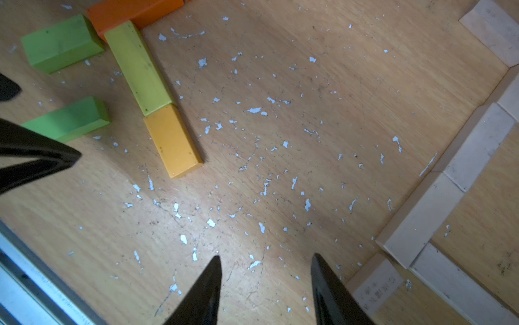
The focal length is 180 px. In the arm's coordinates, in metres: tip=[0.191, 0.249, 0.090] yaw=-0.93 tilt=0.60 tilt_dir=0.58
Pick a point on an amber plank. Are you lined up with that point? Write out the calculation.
Amber plank: at (174, 140)
Going straight down, the gripper lands at: (259, 229)
Error right in the picture ≈ -0.079 m
Error up in the picture ≈ 0.078 m
Picture right, in the arm's axes = (cos(yaw), sin(yaw)) = (cos(-0.93), sin(-0.93)) = (0.598, -0.802)
Picture up, in the arm's axes = (-sin(yaw), cos(yaw)) = (0.802, 0.598)
Move = error right * picture right + error up * picture up = -0.079 * (0.598, -0.802) + 0.078 * (0.802, 0.598) = (0.015, 0.110) m
Target = tip + move = (0.191, 0.249) + (0.015, 0.110) = (0.206, 0.359) m
Length of the move = sqrt(0.015^2 + 0.110^2) = 0.111 m
Lined up (within 0.02 m)? 0.111 >= 0.02, so no
